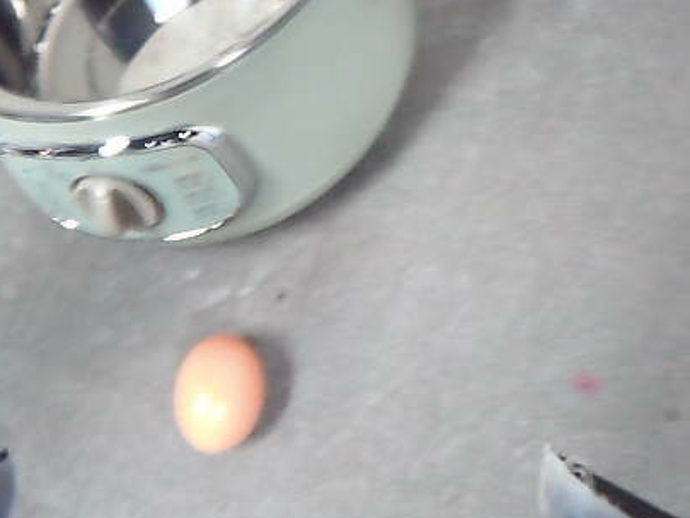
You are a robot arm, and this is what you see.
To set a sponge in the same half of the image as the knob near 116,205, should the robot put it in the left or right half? left
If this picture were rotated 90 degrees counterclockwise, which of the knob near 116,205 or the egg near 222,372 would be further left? the knob
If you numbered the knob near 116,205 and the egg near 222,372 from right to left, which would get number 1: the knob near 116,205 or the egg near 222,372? the egg
